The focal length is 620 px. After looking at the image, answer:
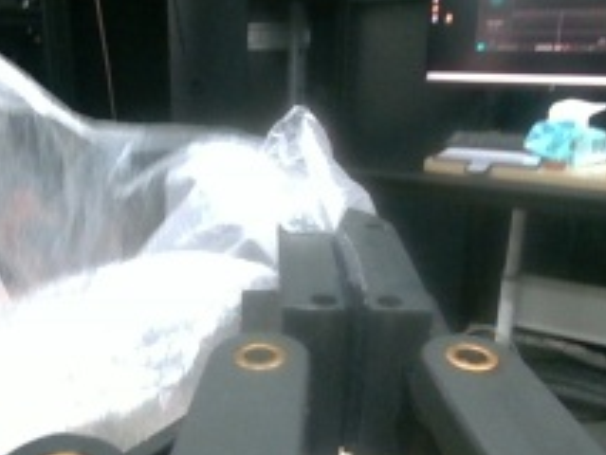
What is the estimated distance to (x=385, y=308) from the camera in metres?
0.08

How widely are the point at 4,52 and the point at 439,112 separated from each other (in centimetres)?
120.6

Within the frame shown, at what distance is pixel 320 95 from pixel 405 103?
30.4 cm

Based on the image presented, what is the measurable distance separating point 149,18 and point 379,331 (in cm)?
152.7

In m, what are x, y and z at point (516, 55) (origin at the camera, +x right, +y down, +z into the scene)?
(0.506, -0.409, 1.499)

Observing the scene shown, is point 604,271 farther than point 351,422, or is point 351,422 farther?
point 604,271

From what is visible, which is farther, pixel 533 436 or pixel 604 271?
pixel 604 271

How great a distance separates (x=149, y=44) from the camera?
148.4 centimetres

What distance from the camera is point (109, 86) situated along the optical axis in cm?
153.6

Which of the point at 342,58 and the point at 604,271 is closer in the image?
the point at 604,271

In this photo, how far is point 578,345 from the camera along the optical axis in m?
1.94

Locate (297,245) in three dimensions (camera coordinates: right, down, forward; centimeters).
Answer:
(-0.1, 0.3, 10.0)

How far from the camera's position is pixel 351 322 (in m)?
0.08

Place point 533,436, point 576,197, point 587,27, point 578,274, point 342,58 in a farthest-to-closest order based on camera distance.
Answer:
point 342,58, point 578,274, point 587,27, point 576,197, point 533,436

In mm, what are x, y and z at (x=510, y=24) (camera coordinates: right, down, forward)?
(490, -481, 1490)

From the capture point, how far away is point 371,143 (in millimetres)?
2051

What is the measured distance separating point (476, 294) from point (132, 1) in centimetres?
119.7

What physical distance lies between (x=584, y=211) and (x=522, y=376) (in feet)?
3.39

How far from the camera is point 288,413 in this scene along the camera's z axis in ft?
0.20

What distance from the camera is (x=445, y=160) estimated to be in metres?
1.26

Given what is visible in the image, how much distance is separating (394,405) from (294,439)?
26 millimetres

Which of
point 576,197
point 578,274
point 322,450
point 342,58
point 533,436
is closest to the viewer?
point 533,436

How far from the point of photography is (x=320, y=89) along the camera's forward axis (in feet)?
6.86
